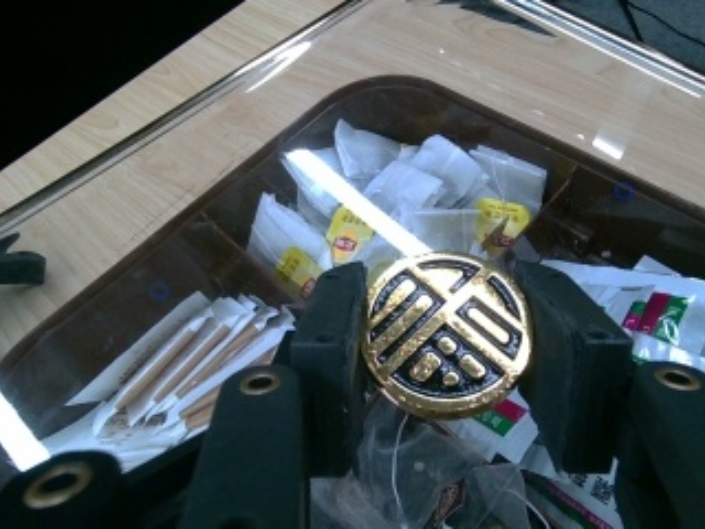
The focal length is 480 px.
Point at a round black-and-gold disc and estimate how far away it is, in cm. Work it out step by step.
Pixel: (448, 329)
Edge pixels: (447, 254), (447, 417)
Apparent size = 417 − 254 = 163 px
Real size ≈ 3.3 cm
Depth = focal length × real size / apparent size = 480 × 3.3 / 163 = 9.7 cm
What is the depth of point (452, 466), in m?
0.155
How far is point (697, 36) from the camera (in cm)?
127.8
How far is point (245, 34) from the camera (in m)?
0.409
